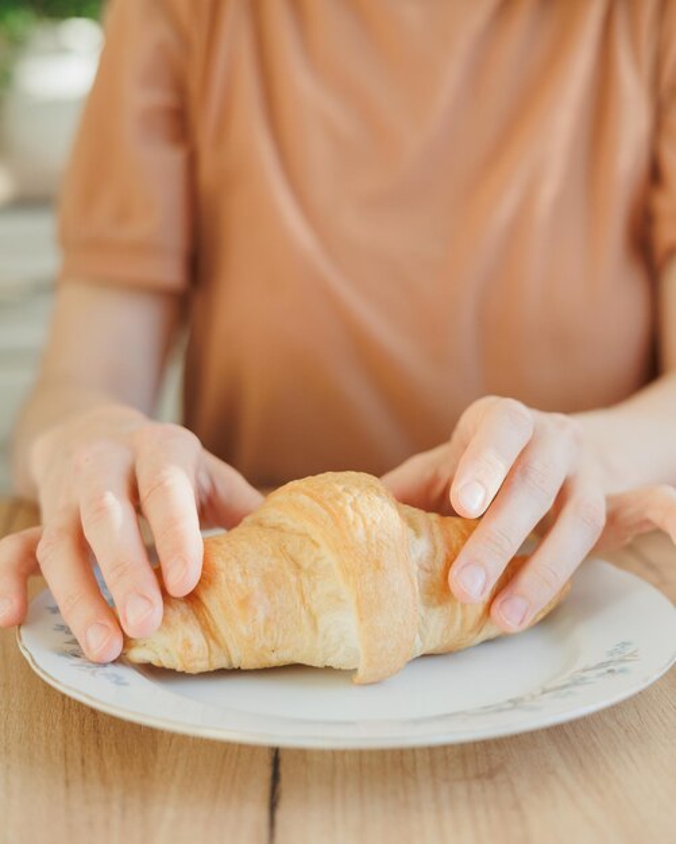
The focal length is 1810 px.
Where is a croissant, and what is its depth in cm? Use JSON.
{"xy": [325, 585], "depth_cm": 64.1}
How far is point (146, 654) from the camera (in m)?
0.62
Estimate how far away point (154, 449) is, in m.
0.69
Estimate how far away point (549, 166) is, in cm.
92.8
